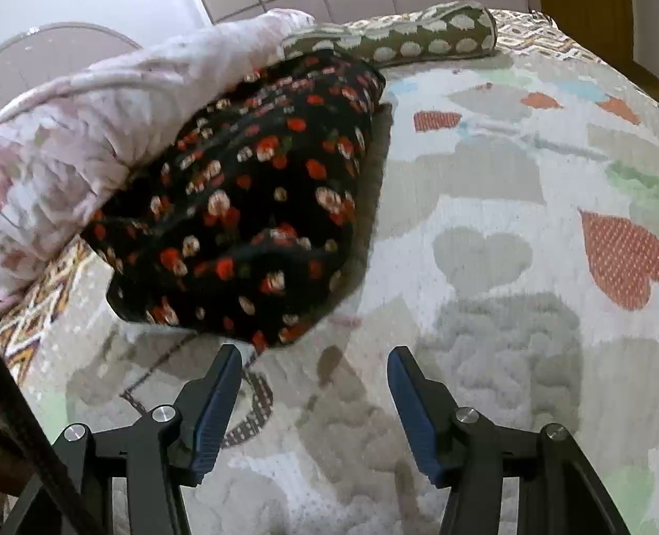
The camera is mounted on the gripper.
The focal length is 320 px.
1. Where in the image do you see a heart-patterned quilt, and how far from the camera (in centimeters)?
(x=528, y=274), 18.1 cm
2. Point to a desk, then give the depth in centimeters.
No desk in this image.
